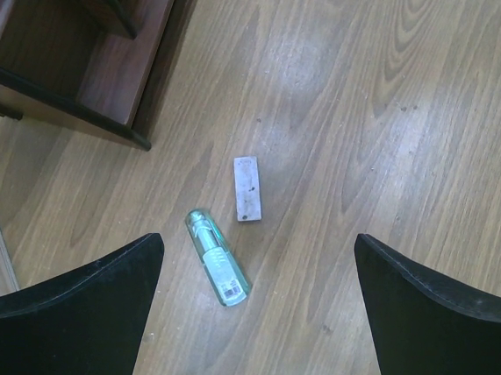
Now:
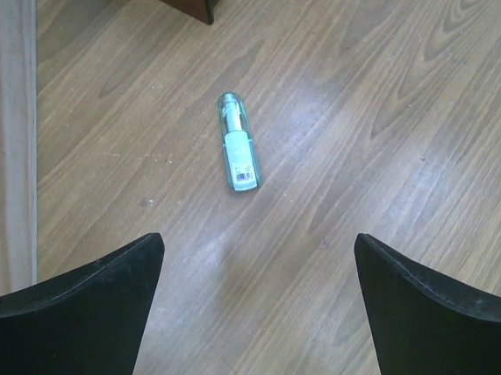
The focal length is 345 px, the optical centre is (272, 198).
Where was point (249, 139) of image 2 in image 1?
[227, 252]
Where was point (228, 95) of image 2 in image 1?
[194, 214]
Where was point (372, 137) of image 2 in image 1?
[344, 212]
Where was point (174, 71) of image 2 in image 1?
[135, 200]
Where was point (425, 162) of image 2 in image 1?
[401, 221]
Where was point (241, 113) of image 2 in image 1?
[212, 228]
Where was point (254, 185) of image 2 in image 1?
[244, 296]
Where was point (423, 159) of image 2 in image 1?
[397, 218]
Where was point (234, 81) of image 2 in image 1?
[196, 193]
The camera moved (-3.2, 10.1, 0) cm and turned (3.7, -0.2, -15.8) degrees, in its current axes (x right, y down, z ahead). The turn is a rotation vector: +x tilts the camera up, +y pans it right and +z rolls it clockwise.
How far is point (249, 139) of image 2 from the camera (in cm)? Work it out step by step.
In image 1: (227, 252)
Lens distortion: small
Corrected for the turn = (227, 252) rotated by (-3.7, 0.2, 15.8) degrees = (212, 260)
Parallax in y = 260 - 139 = 121 px
Pixels from centre = 260 - 198 = 62 px
Depth = (focal length * move down - pixels from centre * move ahead) / parallax = (345 * 10.1 - 62 * 0) / 121 = (3484.5 - 0) / 121 = 3484.5 / 121 = 28.8 cm
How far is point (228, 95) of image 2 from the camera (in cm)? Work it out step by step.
In image 1: (194, 214)
Lens distortion: small
Corrected for the turn = (194, 214) rotated by (-3.7, 0.2, 15.8) degrees = (191, 214)
Parallax in y = 214 - 95 = 119 px
Pixels from centre = 214 - 198 = 16 px
Depth = (focal length * move down - pixels from centre * move ahead) / parallax = (345 * 10.1 - 16 * 0) / 119 = (3484.5 - 0) / 119 = 3484.5 / 119 = 29.3 cm
